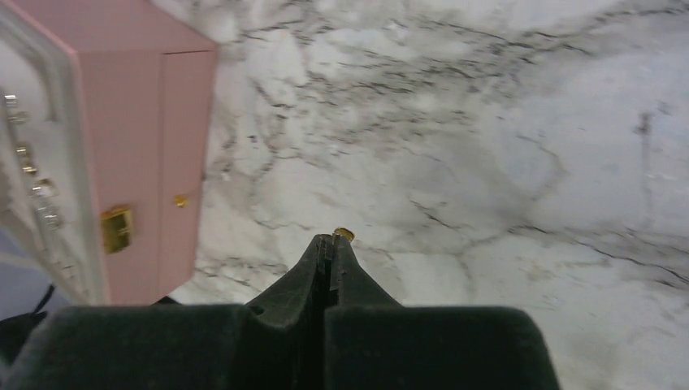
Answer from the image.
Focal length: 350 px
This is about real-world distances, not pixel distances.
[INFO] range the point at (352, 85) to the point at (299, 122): 4.2cm
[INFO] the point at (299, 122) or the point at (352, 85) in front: the point at (352, 85)
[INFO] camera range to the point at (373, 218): 19.9cm
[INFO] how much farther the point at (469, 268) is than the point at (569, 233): 3.2cm
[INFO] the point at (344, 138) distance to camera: 18.9cm
